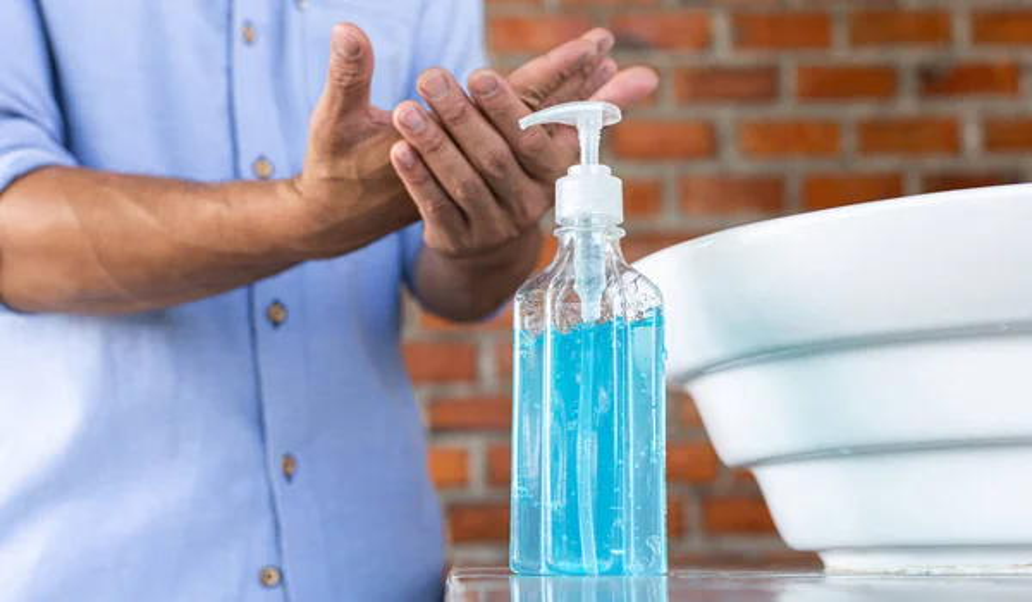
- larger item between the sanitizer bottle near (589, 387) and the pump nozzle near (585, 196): The sanitizer bottle.
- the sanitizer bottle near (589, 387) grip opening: 0.064 metres.
